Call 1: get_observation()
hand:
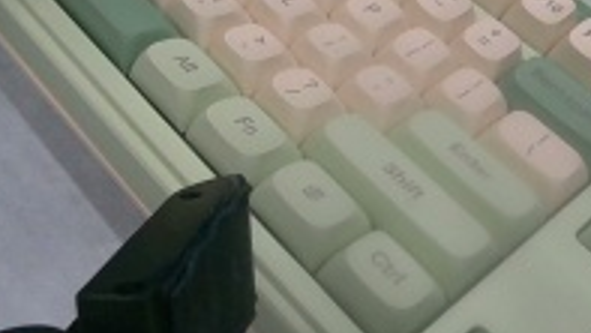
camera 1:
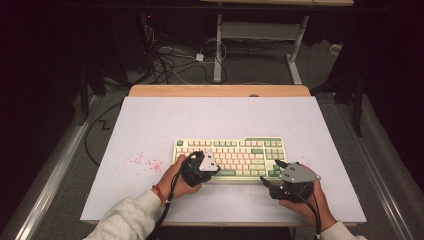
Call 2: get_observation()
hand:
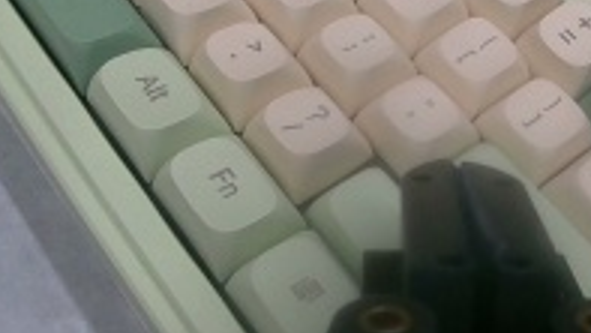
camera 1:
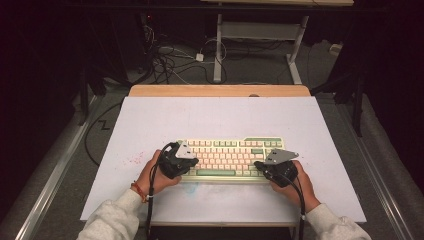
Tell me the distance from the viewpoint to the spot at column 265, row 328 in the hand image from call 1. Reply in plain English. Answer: The camera sees the spot at column 265, row 328 in the hand image from call 1 at a depth of 14.1 cm.
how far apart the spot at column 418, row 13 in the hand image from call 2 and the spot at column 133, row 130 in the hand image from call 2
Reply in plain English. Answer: The actual distance between the spot at column 418, row 13 in the hand image from call 2 and the spot at column 133, row 130 in the hand image from call 2 is close to 6.0 cm.
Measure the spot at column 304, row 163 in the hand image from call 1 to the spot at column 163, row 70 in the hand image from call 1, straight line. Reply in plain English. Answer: A string stretched from the spot at column 304, row 163 in the hand image from call 1 to the spot at column 163, row 70 in the hand image from call 1 would measure 4.1 cm.
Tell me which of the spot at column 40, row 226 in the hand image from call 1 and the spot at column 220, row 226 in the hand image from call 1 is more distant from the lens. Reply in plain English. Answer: Of the spot at column 40, row 226 in the hand image from call 1 and the spot at column 220, row 226 in the hand image from call 1, the more remote from the camera is the spot at column 40, row 226 in the hand image from call 1.
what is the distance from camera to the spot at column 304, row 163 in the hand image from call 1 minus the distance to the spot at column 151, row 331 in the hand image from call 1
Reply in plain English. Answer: Along the depth axis, the spot at column 304, row 163 in the hand image from call 1 lies beyond the spot at column 151, row 331 in the hand image from call 1 by 8.0 cm.
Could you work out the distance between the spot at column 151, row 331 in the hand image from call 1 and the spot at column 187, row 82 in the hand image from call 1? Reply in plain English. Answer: The distance separating the spot at column 151, row 331 in the hand image from call 1 and the spot at column 187, row 82 in the hand image from call 1 is roughly 9.7 cm.
